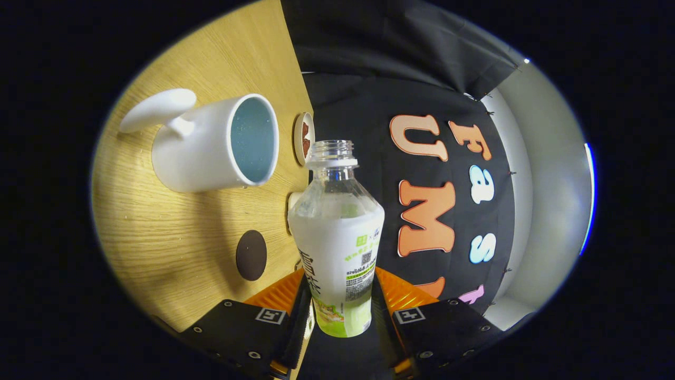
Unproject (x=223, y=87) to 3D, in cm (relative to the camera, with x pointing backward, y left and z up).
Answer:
(-13.4, 14.9, 15.7)

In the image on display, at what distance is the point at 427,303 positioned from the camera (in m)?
0.075

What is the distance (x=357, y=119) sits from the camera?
2.410 ft

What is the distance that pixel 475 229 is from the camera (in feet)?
2.162

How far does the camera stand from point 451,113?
77.6 cm

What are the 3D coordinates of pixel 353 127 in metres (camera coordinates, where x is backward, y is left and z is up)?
(-0.727, -0.054, 0.356)

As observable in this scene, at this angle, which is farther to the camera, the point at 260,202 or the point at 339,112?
the point at 339,112

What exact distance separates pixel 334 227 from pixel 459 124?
1.110 meters

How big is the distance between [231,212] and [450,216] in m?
0.783

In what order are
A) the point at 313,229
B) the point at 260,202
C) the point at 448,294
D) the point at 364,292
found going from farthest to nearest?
1. the point at 448,294
2. the point at 260,202
3. the point at 364,292
4. the point at 313,229

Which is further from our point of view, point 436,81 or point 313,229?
point 436,81

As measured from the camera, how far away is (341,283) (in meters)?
0.093

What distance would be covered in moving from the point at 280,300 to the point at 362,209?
8.3 cm

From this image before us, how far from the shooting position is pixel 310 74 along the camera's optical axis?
0.731 metres

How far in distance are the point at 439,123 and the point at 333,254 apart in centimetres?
98.7

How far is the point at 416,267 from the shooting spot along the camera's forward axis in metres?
0.624

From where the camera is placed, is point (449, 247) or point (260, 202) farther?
point (449, 247)

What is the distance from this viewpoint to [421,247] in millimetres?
630

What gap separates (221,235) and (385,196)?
0.595 metres

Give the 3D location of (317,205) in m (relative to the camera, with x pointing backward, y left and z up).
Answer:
(-0.087, 0.012, -0.005)

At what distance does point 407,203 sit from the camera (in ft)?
2.137

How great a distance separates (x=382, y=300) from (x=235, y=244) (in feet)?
0.599

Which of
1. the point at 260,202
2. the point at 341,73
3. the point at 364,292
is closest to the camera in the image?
the point at 364,292
